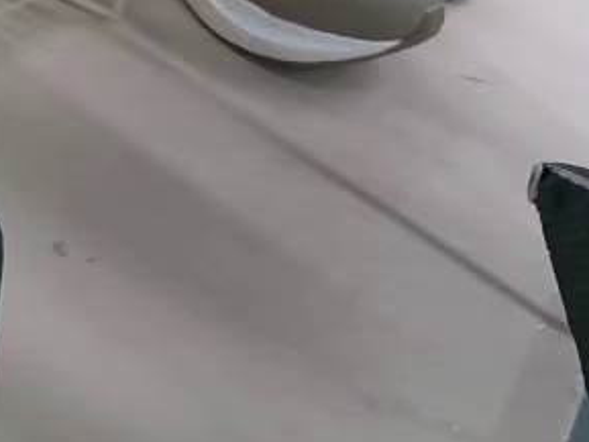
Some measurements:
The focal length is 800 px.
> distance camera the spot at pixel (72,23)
The camera sees the spot at pixel (72,23) at a depth of 38.2 centimeters.
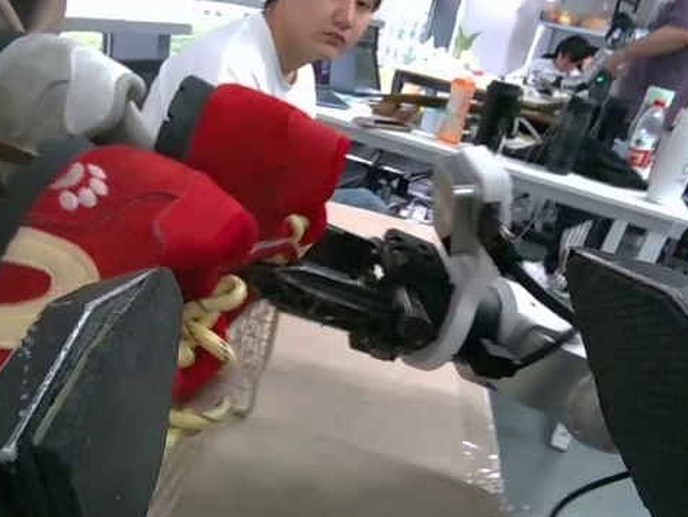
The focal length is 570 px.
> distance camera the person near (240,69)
The camera sees the person near (240,69) at a depth of 98.5 centimeters.
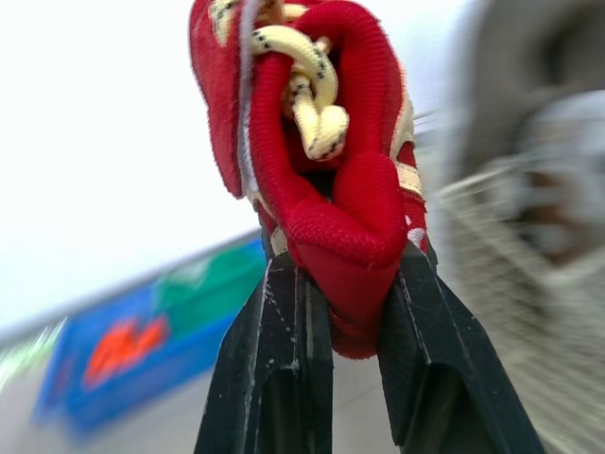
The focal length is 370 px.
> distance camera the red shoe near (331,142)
The camera sees the red shoe near (331,142) at a depth of 6.9 centimeters.
